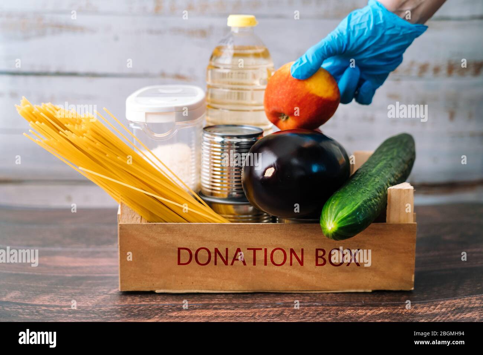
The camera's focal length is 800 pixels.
<question>For the eggplant, is its width over 20 cm?</question>
<answer>No</answer>
<question>length the bundle of spaghetti please</question>
<answer>24.3 cm</answer>
<question>Width across the bundle of spaghetti, please.</question>
<answer>6.3 cm</answer>
<question>Determine whether the plastic oil bottle is narrower than 5.9 cm.</question>
<answer>No</answer>
<question>Quick check: the plastic food container wider than 4 cm?</question>
<answer>Yes</answer>
<question>Length of the white container lid at (165, 104) (longest side)?</question>
<answer>8.9 cm</answer>
<question>What's the camera's distance to the eggplant?</question>
<answer>80.8 cm</answer>
<question>Does a 6 cm opening suffice to grasp the green cucumber across its width?</question>
<answer>Yes</answer>
